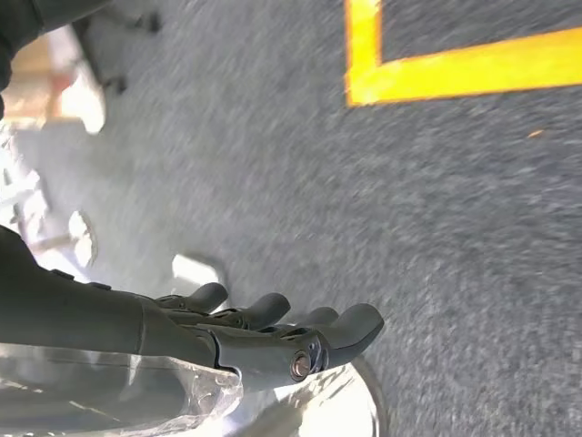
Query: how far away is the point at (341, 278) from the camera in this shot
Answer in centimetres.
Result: 81.6 centimetres.
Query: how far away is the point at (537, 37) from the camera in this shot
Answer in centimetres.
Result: 49.0 centimetres.
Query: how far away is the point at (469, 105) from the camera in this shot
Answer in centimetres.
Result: 56.1 centimetres.
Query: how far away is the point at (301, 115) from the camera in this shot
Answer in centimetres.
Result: 77.6 centimetres.
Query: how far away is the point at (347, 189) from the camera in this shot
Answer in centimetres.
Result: 74.3 centimetres.
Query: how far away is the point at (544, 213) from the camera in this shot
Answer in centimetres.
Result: 53.4 centimetres.
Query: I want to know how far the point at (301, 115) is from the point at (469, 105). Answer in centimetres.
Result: 31.5 centimetres.
